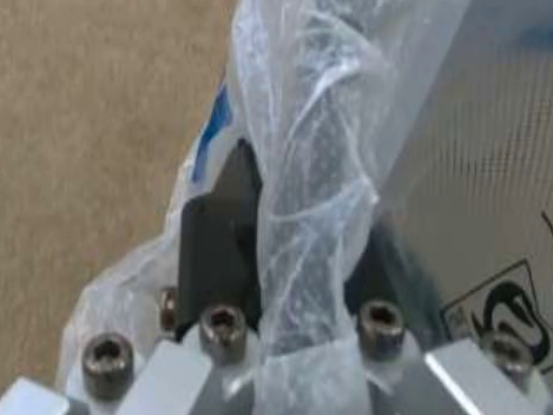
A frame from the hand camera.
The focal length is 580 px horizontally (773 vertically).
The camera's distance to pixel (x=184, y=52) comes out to 19 inches.
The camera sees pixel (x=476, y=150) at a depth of 9 inches.
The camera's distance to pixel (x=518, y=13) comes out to 8 inches.
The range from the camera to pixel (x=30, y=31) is 18 inches.
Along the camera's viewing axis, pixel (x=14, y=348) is 15 inches out.
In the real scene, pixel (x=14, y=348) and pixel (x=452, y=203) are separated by 11 inches, point to point.
